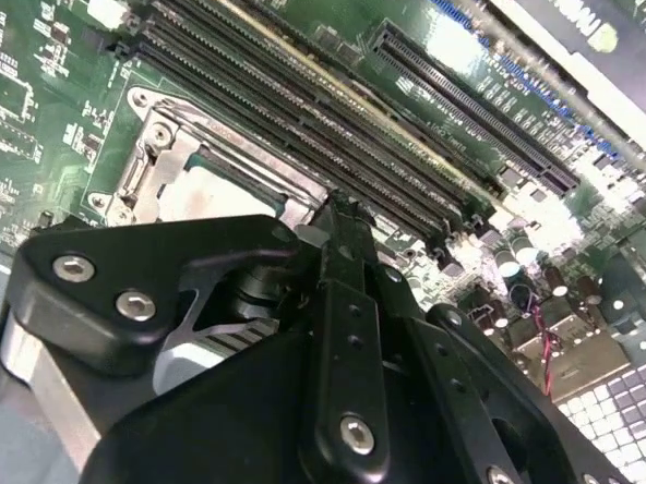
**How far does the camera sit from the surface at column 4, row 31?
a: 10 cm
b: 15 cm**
b

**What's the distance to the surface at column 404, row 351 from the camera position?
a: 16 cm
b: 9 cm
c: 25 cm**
b

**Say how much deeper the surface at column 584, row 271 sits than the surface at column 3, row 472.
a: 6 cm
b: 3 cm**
b

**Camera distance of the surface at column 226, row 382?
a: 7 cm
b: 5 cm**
a

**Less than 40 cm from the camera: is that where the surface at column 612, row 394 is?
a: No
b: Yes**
b

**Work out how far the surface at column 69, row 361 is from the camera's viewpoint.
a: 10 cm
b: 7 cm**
b

